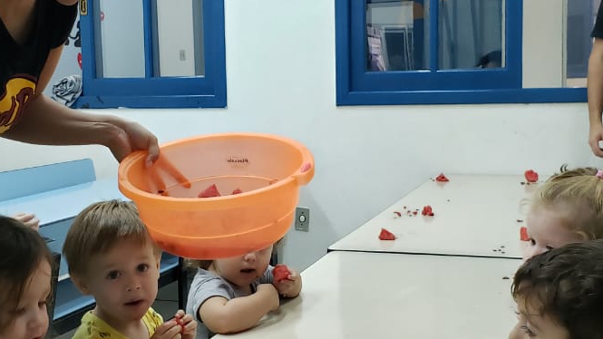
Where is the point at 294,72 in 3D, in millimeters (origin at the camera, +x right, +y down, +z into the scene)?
(-39, -506, 3734)

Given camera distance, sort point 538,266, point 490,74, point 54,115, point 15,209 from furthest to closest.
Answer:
point 490,74 → point 15,209 → point 54,115 → point 538,266

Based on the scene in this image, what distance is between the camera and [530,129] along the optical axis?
347 cm

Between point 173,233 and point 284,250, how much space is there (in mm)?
2627

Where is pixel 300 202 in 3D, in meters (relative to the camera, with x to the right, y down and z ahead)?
(-0.01, 0.17, 3.77)

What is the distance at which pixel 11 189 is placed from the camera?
10.8ft

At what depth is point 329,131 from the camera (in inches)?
147

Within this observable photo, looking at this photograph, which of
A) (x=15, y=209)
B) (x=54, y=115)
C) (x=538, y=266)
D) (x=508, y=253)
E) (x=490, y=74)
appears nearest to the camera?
(x=538, y=266)

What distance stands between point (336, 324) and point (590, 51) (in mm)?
2441

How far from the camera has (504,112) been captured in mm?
3498

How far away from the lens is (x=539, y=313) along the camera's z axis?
1.03 meters

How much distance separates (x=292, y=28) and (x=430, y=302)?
7.63 feet

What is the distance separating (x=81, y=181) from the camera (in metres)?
3.82

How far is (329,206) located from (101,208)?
2.24 metres

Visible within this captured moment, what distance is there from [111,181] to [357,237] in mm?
1972

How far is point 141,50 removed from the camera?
3983 millimetres

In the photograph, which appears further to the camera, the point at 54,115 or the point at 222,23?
the point at 222,23

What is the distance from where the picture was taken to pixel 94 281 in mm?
1605

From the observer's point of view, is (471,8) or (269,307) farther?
(471,8)

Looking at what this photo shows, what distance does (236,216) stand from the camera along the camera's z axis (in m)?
1.23

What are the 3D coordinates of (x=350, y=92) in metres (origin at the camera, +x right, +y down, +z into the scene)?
(0.25, -0.40, 3.67)

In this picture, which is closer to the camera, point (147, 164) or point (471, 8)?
point (147, 164)

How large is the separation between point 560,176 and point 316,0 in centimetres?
227
